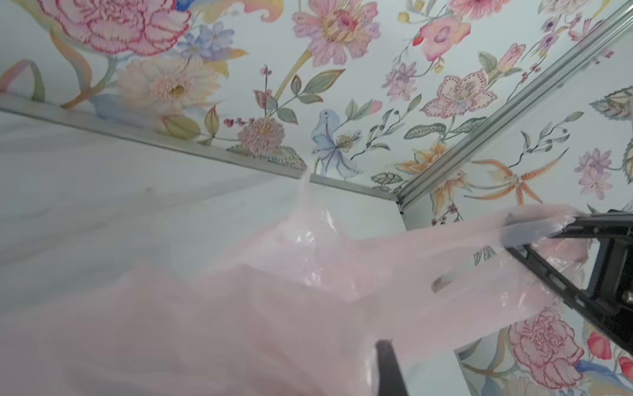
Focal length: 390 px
Query: Tell me how far into the scene the surface at [123, 208] sits, measured from the camera. (Unit: meters)
Result: about 0.564 metres
Query: How much more remote from the camera is the surface at [439, 69] than the surface at [356, 34]? (Unit: meters)
Result: about 0.107 metres
Query: depth of the surface at [585, 245]
(Unit: meters)
Result: about 0.207 metres
Query: In three-dimensional space, how far apart are the surface at [123, 208] and the surface at [26, 248]? (Unit: meters)
Result: about 0.109 metres
